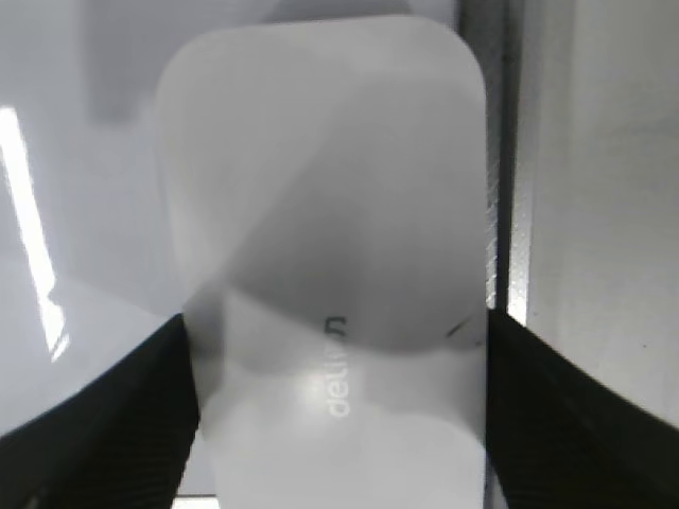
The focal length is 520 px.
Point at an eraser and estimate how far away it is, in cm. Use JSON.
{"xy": [330, 266], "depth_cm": 9.9}
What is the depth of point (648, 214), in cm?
13.5
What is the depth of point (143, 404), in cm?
8.6
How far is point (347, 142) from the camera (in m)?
0.095
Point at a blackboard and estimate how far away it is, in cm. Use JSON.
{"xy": [74, 159], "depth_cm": 12.7}
